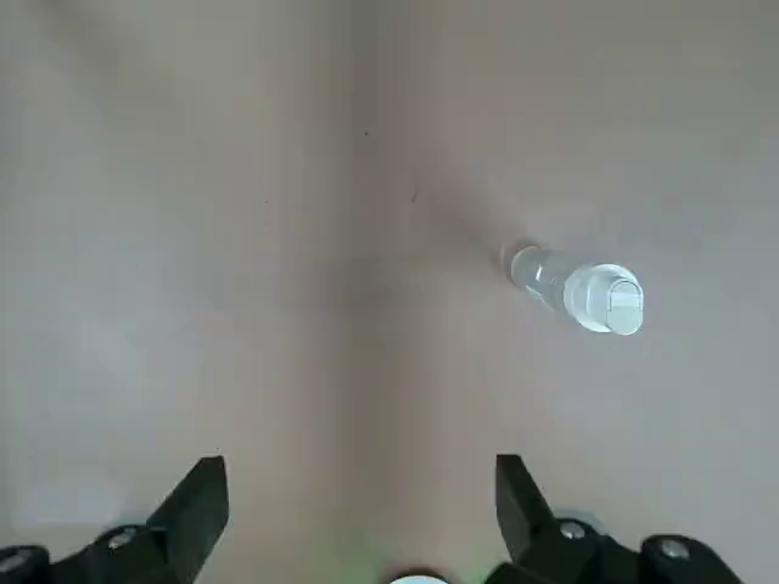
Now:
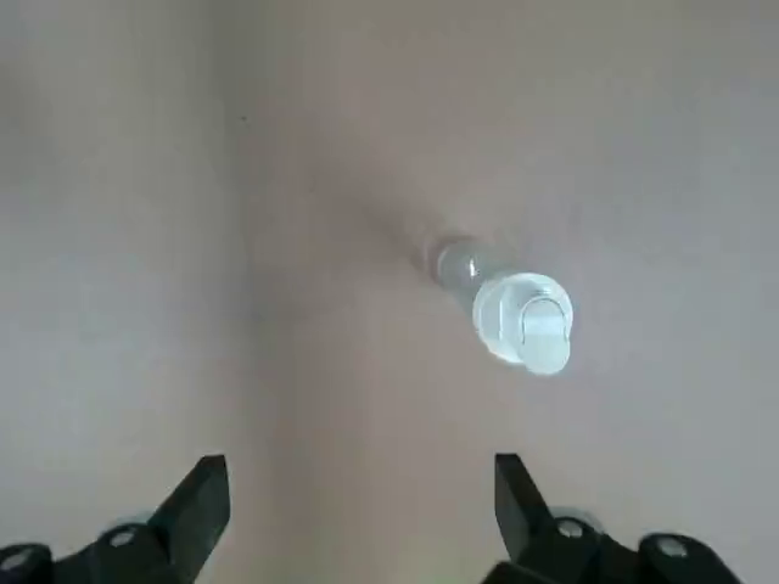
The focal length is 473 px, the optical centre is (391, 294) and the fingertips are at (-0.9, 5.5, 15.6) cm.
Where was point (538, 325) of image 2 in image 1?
[622, 300]
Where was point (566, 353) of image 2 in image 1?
[639, 321]
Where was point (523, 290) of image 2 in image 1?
[607, 275]
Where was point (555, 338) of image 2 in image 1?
[634, 309]
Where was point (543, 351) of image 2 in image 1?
[626, 317]
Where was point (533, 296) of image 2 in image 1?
[617, 279]
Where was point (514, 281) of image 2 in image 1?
[598, 270]
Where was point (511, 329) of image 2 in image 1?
[598, 304]
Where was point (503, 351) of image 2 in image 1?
[588, 322]
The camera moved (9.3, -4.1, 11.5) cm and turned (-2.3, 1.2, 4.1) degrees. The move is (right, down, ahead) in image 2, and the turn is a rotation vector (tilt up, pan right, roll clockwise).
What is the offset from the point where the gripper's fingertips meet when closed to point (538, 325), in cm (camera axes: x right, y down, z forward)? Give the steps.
In image 1: (622, 300)
Lens distortion: small
With the camera's turn undone = (622, 300) rotated by (2.3, -1.2, -4.1) degrees = (609, 265)
Disparity in x = 609 - 538 = 71 px
Pixels from centre = 609 - 391 = 218 px
Depth = (focal length × move right - pixels from centre × move ahead) / disparity = (473 × 9.3 - 218 × 11.5) / 71 = (4398.9 - 2507) / 71 = 1891.9 / 71 = 26.6 cm
Right of the camera = (x - centre x) × depth / focal length = (538 - 391) × 26.6 / 473 = 8.3 cm
Down from the camera = (y - centre y) × depth / focal length = (325 - 294) × 26.6 / 473 = 1.7 cm
Offset = (right, down, depth) - fingertips = (8.3, 1.7, 26.6) - (-0.9, 5.5, 15.6) = (9.2, -3.8, 11.0) cm
If I closed now, would that point be between the fingertips? no
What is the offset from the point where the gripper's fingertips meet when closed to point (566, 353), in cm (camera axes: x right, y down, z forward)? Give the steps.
In image 1: (639, 321)
Lens distortion: small
With the camera's turn undone = (639, 321) rotated by (2.3, -1.2, -4.1) degrees = (627, 285)
Disparity in y = 285 - 353 = -68 px
Pixels from centre = 285 - 294 = -9 px
Depth = (focal length × move down - pixels from centre × move ahead) / disparity = (473 × (-4.1) - (-9) × 11.5) / (-68) = (-1939.3 - (-103.5)) / (-68) = -1835.8 / (-68) = 27.0 cm
Right of the camera = (x - centre x) × depth / focal length = (566 - 391) × 27.0 / 473 = 10.0 cm
Down from the camera = (y - centre y) × depth / focal length = (353 - 294) × 27.0 / 473 = 3.4 cm
Offset = (right, down, depth) - fingertips = (10.0, 3.4, 27.0) - (-0.9, 5.5, 15.6) = (10.9, -2.1, 11.4) cm
If I closed now, would that point be between the fingertips? no
